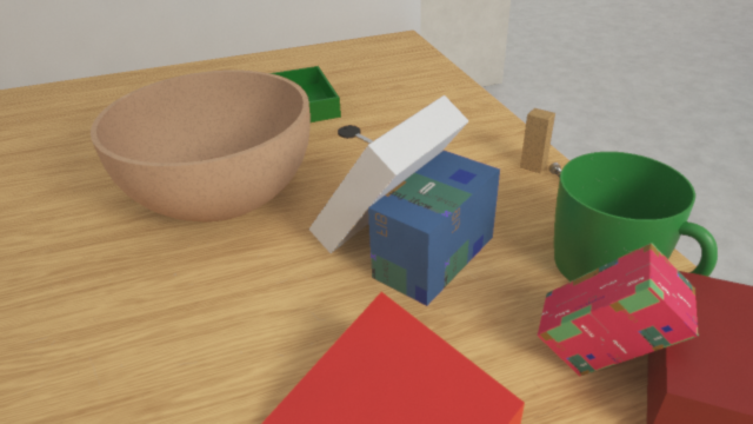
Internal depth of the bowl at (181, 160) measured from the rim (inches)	3.1
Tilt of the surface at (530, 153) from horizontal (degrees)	90
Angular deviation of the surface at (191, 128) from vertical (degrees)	29
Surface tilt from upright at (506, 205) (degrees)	90
